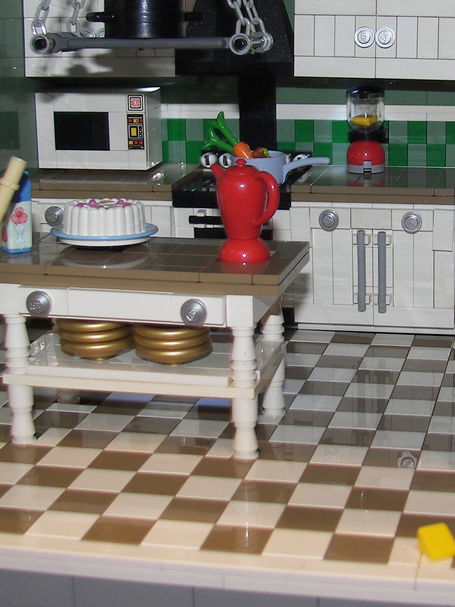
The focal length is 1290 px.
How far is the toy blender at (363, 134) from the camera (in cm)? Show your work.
Opposite edges: (365, 84), (366, 173)
True size: about 3.7 cm
Size in pixels = sqrt((366 - 365)^2 + (173 - 84)^2) = 89 px
Depth = focal length * true size / size in pixels = 1290 * 3.7 / 89 = 53.6 cm
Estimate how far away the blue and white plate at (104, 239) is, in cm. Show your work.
Opposite edges: (51, 234), (158, 230)
True size: about 3.4 cm
Size in pixels = sqrt((158 - 51)^2 + (234 - 230)^2) = 107 px
Depth = focal length * true size / size in pixels = 1290 * 3.4 / 107 = 41.0 cm
